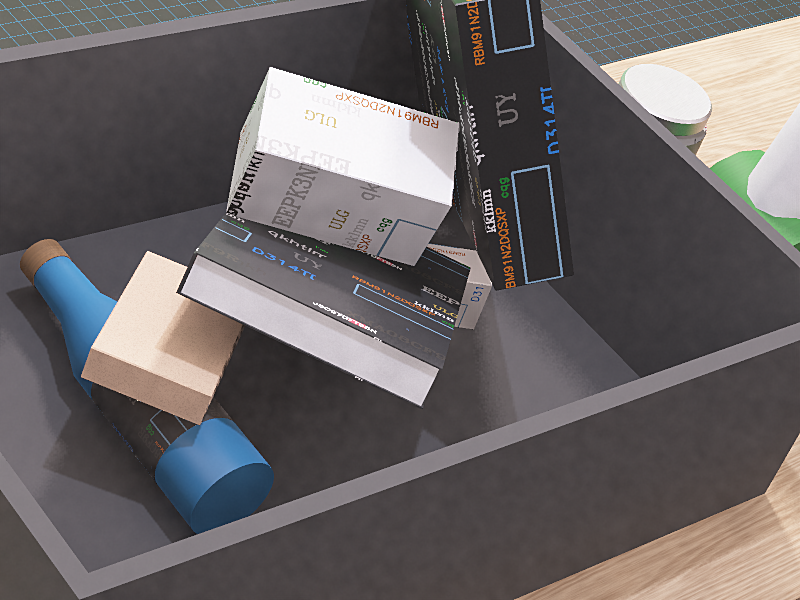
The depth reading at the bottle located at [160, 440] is 1.26 meters.
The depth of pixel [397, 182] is 1.28 meters.
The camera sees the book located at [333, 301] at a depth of 1.25 meters.
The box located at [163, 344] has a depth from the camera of 1.26 meters.
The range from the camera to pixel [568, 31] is 3.73 meters.
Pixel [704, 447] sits 1.34 meters from the camera.
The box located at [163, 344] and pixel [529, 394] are 0.31 meters apart.
